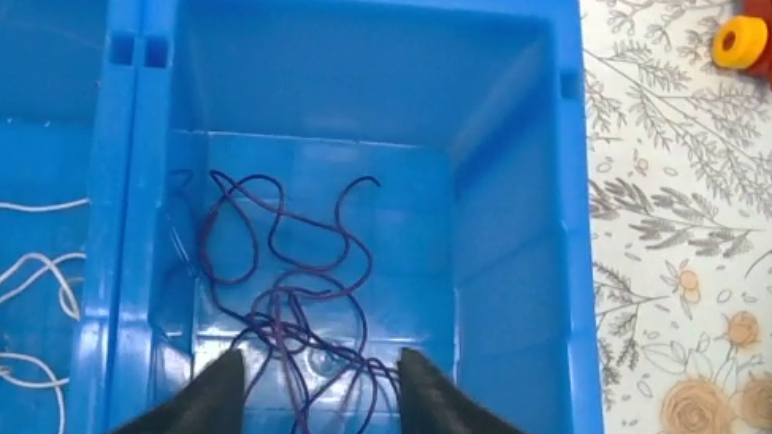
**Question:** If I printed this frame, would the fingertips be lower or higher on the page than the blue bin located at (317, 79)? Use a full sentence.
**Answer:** The fingertips are lower in the frame.

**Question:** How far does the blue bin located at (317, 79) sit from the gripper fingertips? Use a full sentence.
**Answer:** Distance from the claw tips to the blue bin located at (317, 79) is estimated at 6.0 inches.

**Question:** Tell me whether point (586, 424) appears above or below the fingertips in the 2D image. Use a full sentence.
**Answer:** In the 2D image, point (586, 424) is below the fingertips.

